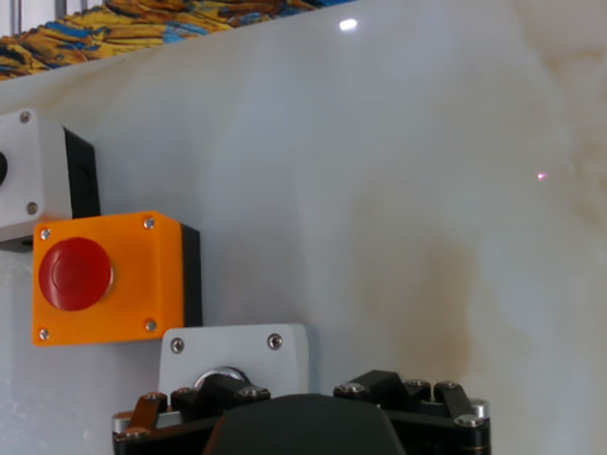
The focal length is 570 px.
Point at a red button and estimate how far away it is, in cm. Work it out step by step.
Position in the image: (75, 267)
Edges: (74, 238), (74, 310)
Size in the image = 310 - 238 = 72 px
Real size ≈ 3.9 cm
Depth = focal length * real size / size in the image = 570 * 3.9 / 72 = 30.9 cm
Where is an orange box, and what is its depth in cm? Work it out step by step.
Position in the image: (116, 260)
Edges: (33, 282), (200, 272)
Size in the image = sqrt((200 - 33)^2 + (282 - 272)^2) = 167 px
Real size ≈ 10.1 cm
Depth = focal length * real size / size in the image = 570 * 10.1 / 167 = 34.5 cm
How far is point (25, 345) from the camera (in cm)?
40.2
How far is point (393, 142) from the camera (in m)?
0.37
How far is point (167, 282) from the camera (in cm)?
33.0
